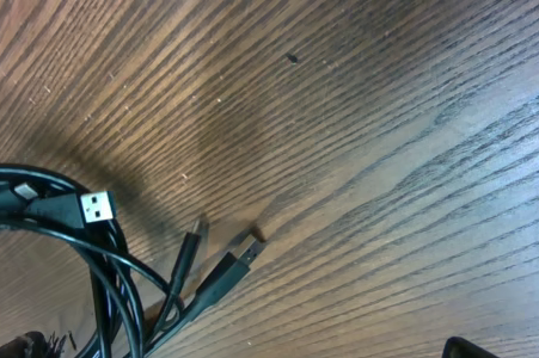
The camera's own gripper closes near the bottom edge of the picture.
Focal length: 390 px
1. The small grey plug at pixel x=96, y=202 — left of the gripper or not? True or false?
true
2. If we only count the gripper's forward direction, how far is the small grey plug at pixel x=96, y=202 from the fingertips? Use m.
about 0.077 m
